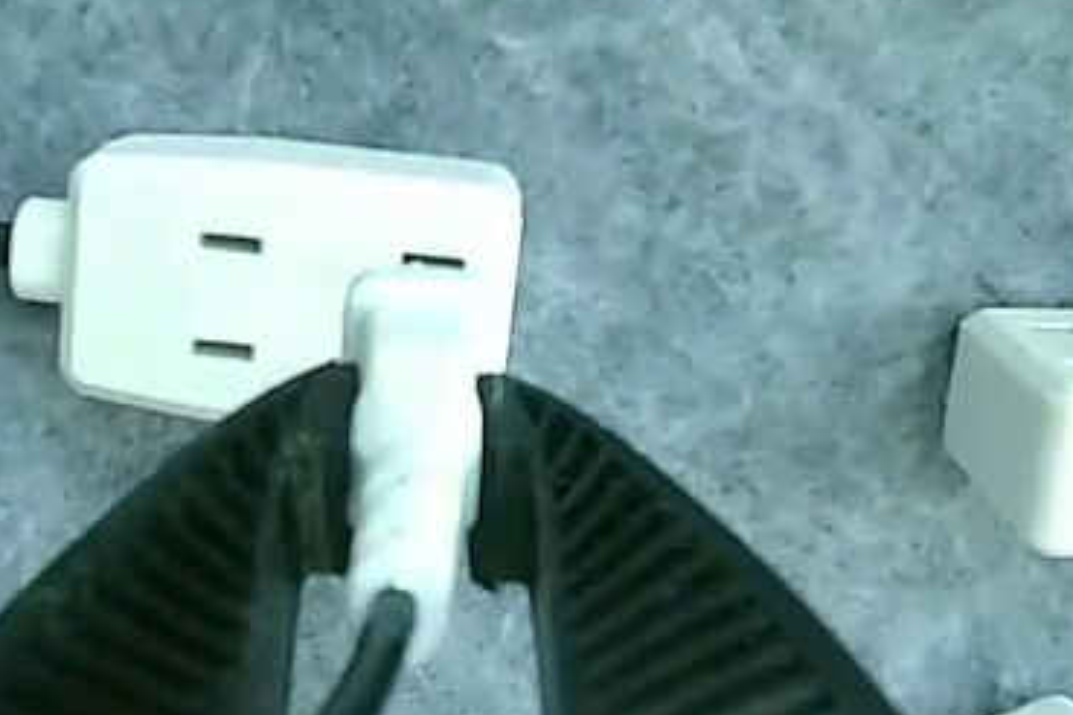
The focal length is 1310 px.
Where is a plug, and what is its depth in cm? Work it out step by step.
Position in the image: (411, 411)
Edges: (350, 467), (481, 467)
Size in pixels = 481 − 350 = 131 px
Real size ≈ 1.2 cm
Distance = focal length × real size / size in pixels = 1310 × 1.2 / 131 = 12.0 cm
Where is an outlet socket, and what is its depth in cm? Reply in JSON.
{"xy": [228, 280], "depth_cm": 14.2}
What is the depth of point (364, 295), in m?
0.14
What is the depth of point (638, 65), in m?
0.16
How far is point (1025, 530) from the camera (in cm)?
14.9
